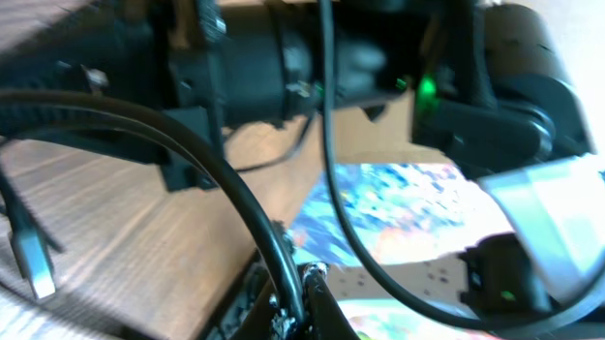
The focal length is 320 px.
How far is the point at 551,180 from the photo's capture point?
0.174 meters

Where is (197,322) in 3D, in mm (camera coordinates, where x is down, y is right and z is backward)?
(214, -147, -438)

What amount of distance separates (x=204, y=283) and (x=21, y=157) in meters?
0.280

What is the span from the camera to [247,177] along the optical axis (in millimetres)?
563

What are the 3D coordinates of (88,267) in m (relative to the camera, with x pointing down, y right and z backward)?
(0.094, -0.205, -0.296)

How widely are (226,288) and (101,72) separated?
448 mm

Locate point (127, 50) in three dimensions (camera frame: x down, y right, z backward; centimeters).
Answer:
(-4.3, -6.3, -11.2)

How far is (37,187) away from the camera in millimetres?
258

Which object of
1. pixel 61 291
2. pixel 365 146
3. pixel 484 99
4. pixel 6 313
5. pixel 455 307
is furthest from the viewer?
pixel 365 146

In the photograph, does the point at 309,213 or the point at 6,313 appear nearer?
the point at 6,313

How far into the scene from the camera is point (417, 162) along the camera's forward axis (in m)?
0.934

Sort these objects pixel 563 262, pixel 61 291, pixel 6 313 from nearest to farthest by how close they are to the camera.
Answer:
pixel 563 262 → pixel 6 313 → pixel 61 291

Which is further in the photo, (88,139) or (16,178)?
(16,178)

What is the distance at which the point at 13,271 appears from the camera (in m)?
0.242

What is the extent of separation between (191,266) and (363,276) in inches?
9.10

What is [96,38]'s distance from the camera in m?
0.108

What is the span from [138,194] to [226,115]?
0.860 feet

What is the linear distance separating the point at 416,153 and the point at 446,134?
2.700ft

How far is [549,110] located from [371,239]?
3.460 feet

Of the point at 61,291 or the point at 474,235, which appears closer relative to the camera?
the point at 61,291

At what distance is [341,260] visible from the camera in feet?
4.076

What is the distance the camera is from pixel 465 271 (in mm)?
324

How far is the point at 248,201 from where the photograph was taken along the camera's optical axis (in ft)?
0.260
